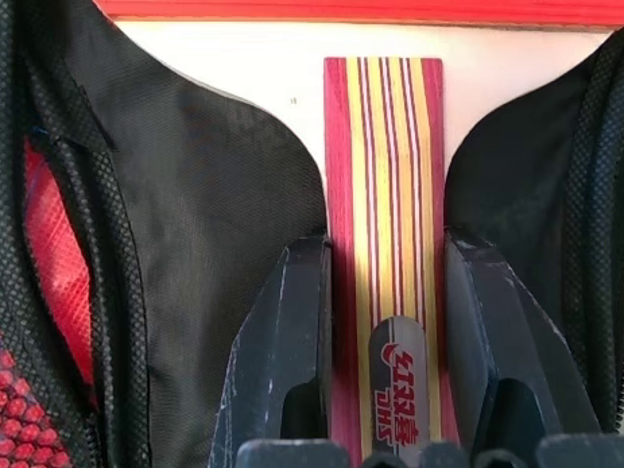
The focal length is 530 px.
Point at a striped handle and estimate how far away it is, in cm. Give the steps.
Pixel: (382, 101)
Edge pixels: (335, 261), (440, 259)
Span in pixels = sqrt((440 - 335)**2 + (261 - 259)**2) = 105 px
True span ~ 2.1 cm
Distance from the camera = focal length * true span / span in pixels = 530 * 2.1 / 105 = 10.6 cm
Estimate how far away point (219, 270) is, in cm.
12.1
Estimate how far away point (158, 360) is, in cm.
12.1
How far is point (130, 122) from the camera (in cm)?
12.3
